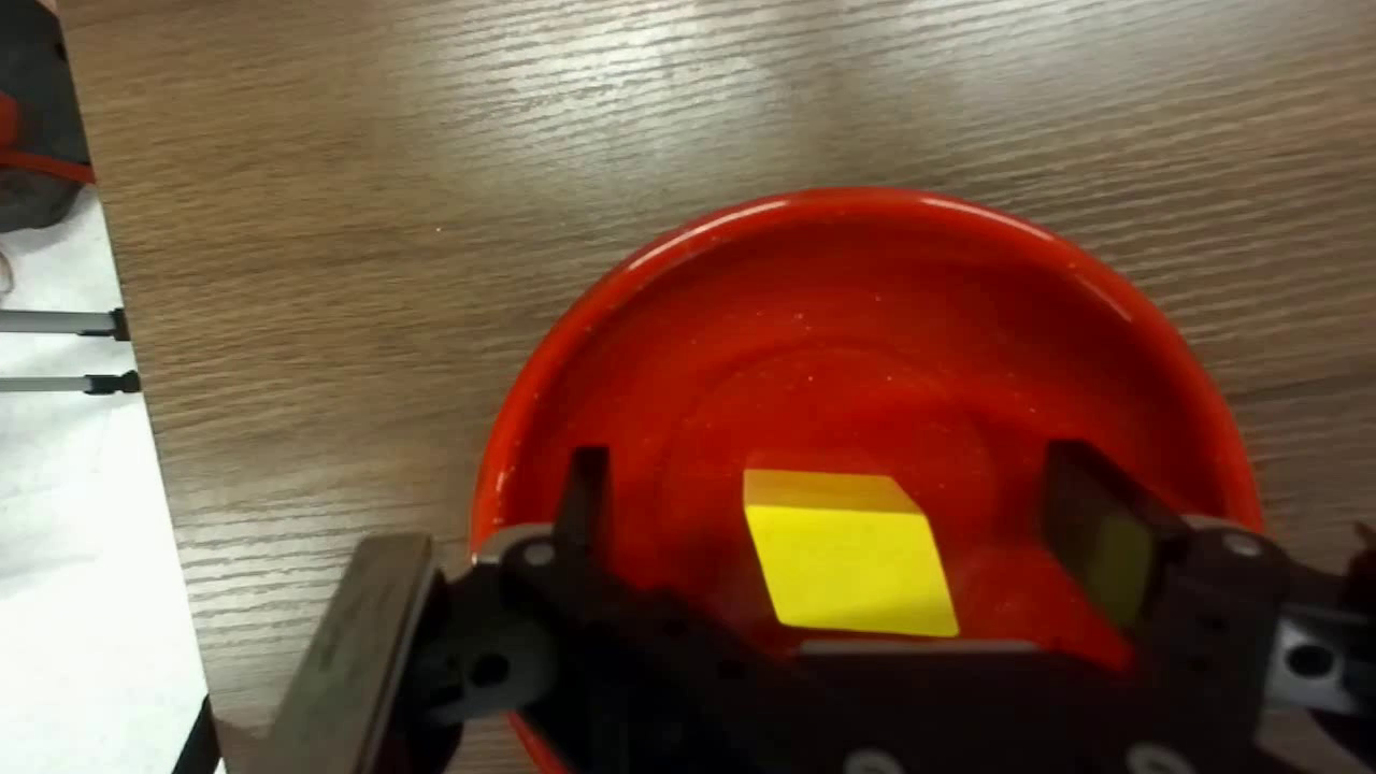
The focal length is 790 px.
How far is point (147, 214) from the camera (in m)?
0.23
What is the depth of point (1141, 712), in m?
0.07
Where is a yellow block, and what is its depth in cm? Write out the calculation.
Location: (857, 565)
Edge pixels: (755, 549), (938, 557)
Size in pixels = √((938 - 755)² + (557 - 549)²) = 183 px
True size ≈ 3.9 cm
Distance from the camera = focal length · true size / size in pixels = 790 · 3.9 / 183 = 16.8 cm
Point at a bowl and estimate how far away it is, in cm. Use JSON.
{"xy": [833, 285], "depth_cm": 19.1}
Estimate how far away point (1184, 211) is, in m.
0.20
